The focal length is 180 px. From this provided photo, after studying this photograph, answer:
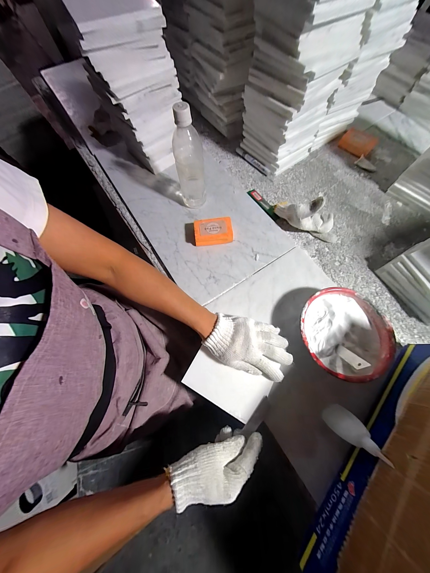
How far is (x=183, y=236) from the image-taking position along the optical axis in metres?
0.469

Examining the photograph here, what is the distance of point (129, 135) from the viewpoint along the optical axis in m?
0.476

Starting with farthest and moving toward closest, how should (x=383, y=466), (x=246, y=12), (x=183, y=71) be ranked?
(x=183, y=71), (x=246, y=12), (x=383, y=466)

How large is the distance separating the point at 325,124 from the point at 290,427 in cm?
78.5

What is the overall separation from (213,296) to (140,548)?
4.036ft

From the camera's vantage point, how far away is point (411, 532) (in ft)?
0.618

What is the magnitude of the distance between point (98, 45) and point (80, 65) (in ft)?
1.997

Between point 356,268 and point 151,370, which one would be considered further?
point 356,268

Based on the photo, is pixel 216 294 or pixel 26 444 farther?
pixel 216 294

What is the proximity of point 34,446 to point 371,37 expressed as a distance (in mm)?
829

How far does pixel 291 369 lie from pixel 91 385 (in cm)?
33.9

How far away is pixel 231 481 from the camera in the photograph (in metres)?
0.260

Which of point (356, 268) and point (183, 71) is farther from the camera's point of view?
point (183, 71)

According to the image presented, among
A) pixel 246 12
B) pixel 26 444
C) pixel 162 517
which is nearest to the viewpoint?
pixel 26 444

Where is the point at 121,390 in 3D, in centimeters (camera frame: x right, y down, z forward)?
(-16.3, 18.2, 31.7)

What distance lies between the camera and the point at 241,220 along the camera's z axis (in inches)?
18.90

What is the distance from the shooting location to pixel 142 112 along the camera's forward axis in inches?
16.61

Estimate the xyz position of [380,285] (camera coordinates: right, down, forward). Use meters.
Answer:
(0.389, -0.001, 0.428)

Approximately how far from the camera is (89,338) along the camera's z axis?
0.243 m

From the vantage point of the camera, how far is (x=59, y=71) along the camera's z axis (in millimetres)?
734

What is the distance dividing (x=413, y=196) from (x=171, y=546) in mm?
1598

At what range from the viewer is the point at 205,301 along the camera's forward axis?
0.408 m

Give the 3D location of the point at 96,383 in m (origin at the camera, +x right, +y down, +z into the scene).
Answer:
(-0.159, 0.130, 0.244)
